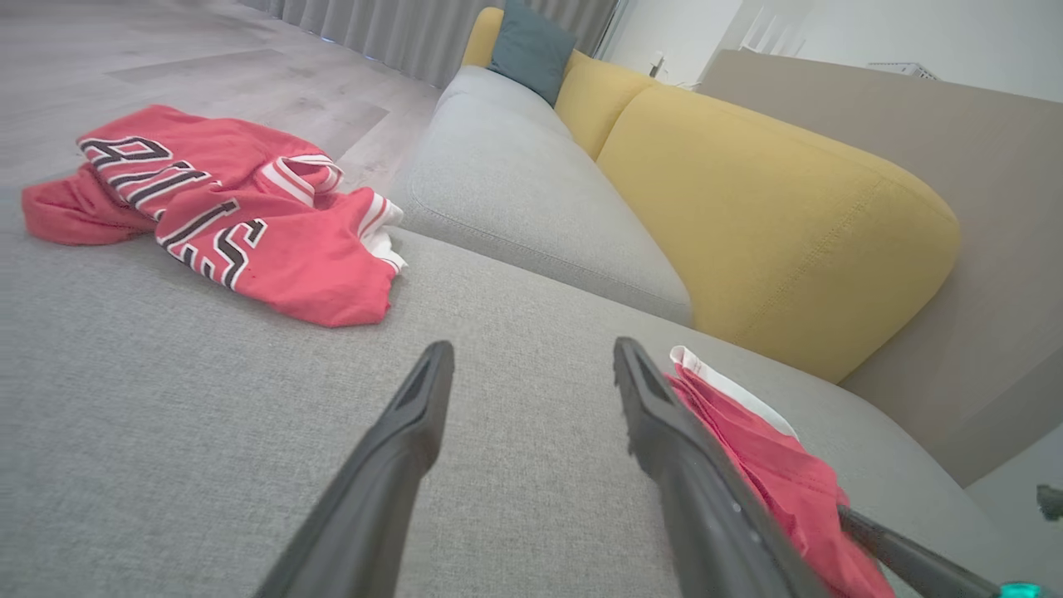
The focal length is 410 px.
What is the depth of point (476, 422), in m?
0.243
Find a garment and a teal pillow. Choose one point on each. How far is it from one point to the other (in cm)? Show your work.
Garment: at (222, 183), depth ~ 25.6 cm
Teal pillow: at (533, 46), depth ~ 239.6 cm
Offset in the image plane ~ 154.7 cm
Depth offset = 239.6 - 25.6 = 214.0 cm
Distance = sqrt(offset in the image plane**2 + depth offset**2) = sqrt(154.7**2 + 214.0**2) = 264.1 cm
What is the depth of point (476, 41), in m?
2.451
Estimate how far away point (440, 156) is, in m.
0.734
